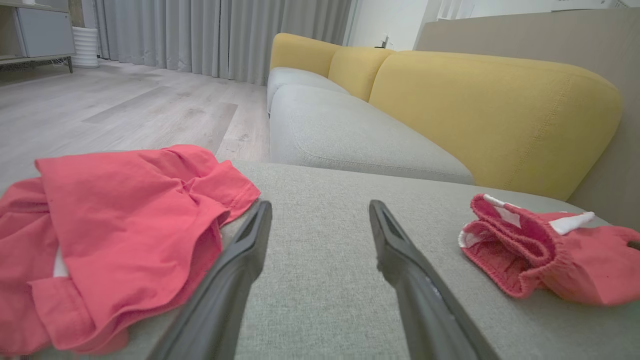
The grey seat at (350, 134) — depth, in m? 0.688 meters
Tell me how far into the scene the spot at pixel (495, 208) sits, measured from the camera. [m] 0.261 meters
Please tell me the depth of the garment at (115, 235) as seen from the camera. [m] 0.182 meters
